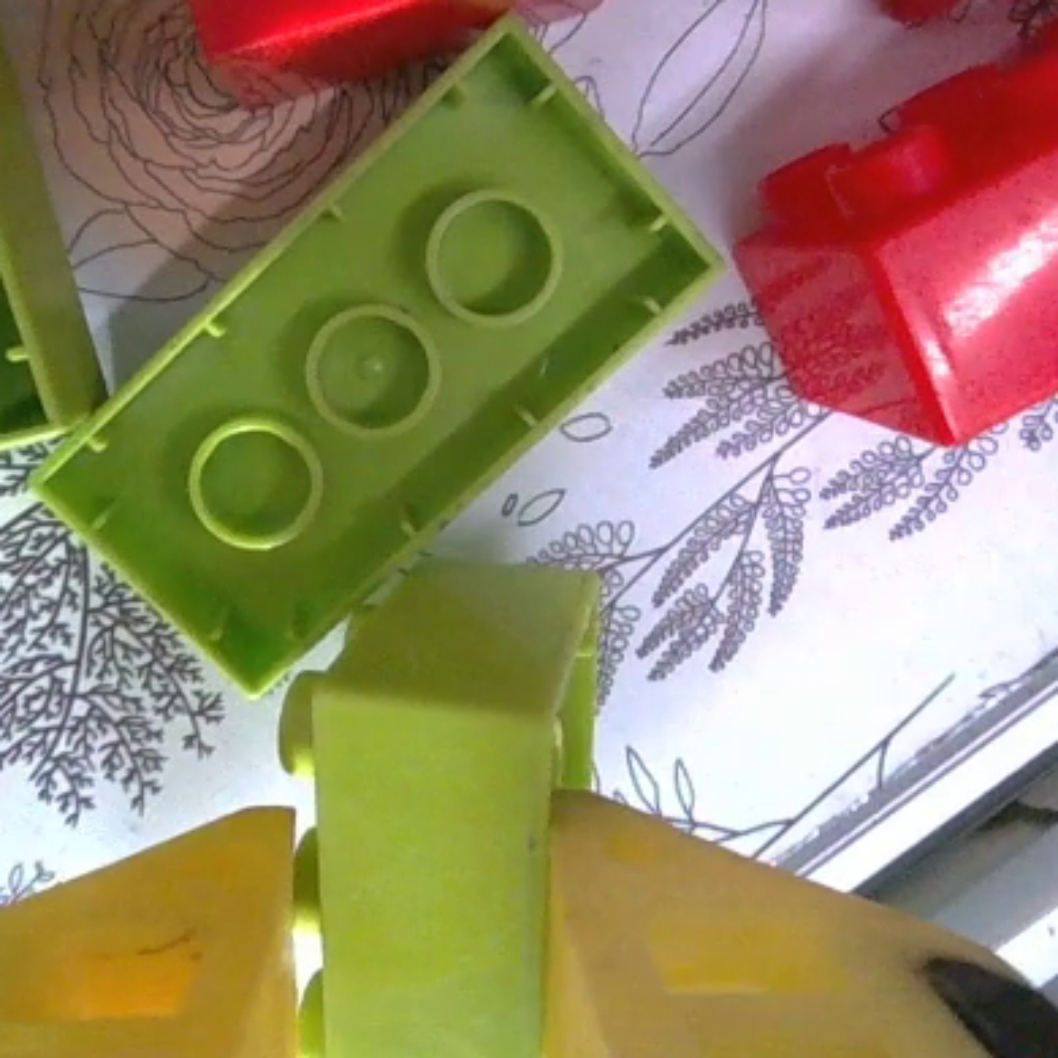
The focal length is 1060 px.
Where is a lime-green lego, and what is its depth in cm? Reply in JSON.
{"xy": [495, 250], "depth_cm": 10.1}
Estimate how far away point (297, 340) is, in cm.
10.2
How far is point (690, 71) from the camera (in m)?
0.110
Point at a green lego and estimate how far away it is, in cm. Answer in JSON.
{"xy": [435, 722], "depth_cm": 7.8}
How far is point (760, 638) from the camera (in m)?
0.123
